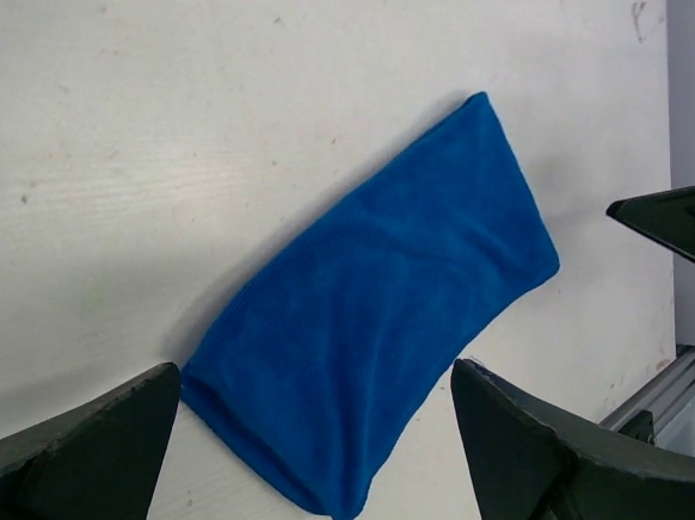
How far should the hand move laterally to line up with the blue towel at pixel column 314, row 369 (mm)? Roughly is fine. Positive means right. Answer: -7
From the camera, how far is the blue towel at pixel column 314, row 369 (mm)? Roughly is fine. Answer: 256
